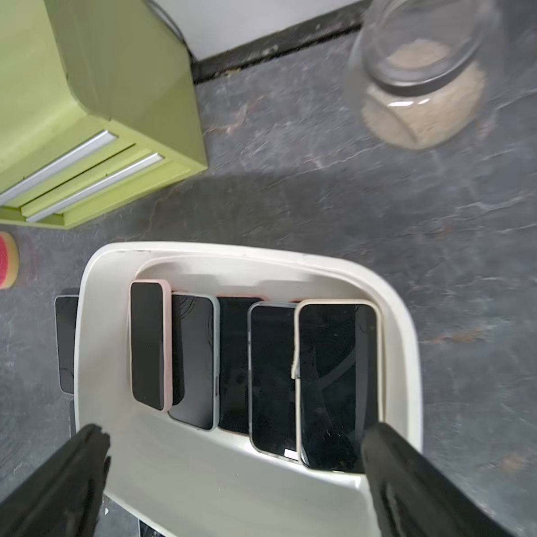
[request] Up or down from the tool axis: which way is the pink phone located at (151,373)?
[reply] Down.
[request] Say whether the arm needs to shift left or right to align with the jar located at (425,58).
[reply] Right.
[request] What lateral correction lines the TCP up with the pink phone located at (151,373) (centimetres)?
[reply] Left by 10.8 cm.
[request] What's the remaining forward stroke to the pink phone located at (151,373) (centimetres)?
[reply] Roughly 21.6 cm.
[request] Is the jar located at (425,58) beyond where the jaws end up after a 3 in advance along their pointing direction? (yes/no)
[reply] Yes.
